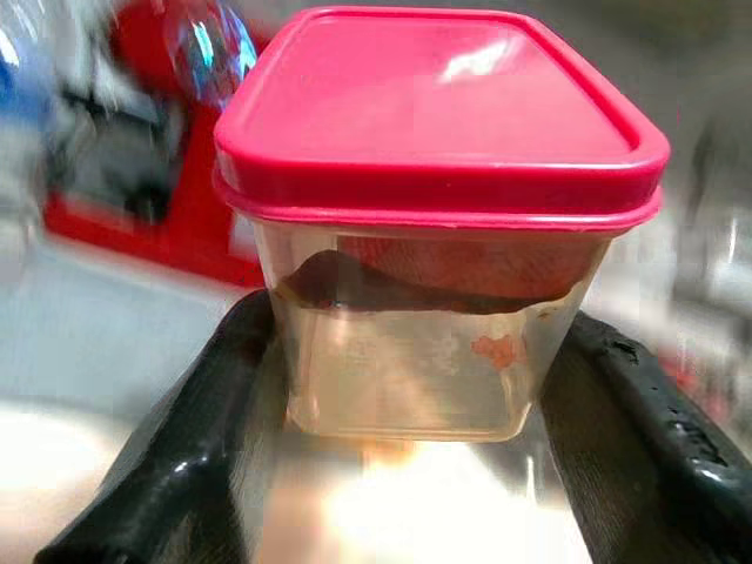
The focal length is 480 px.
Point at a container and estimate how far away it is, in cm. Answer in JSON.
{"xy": [435, 212], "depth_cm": 5.9}
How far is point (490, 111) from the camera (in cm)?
7.0
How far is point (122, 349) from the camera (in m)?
0.257
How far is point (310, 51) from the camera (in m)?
0.091
